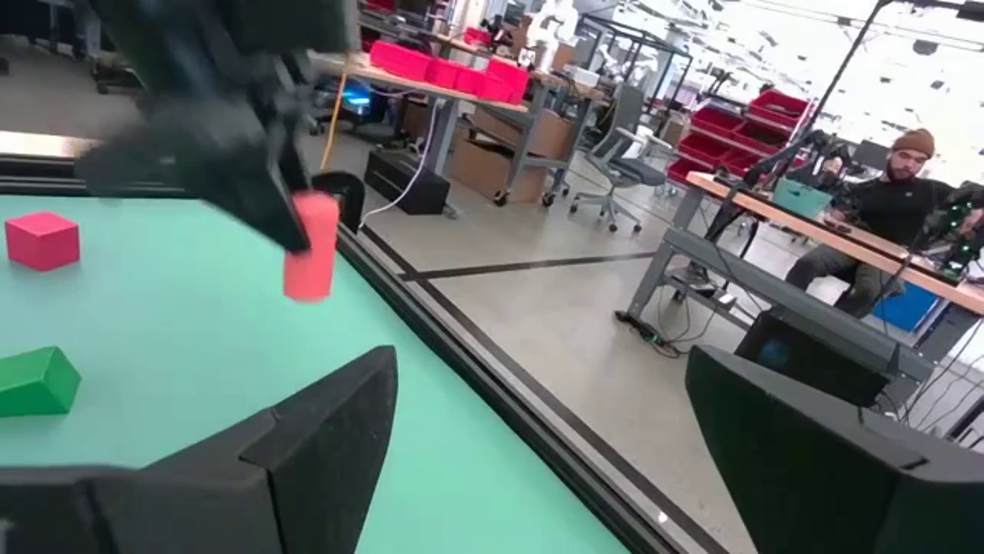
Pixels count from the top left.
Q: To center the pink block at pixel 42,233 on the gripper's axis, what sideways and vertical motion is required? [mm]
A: 315 left, 31 down
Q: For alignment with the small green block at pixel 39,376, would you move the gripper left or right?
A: left
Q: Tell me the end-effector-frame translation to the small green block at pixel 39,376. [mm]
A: 240 left, 77 down, 118 forward
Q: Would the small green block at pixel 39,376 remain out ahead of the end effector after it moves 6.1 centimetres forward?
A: yes
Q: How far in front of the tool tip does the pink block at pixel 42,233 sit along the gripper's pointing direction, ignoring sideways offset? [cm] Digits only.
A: 22.3
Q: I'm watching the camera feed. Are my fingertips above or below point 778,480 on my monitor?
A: above
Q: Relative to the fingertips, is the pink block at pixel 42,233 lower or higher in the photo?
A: higher
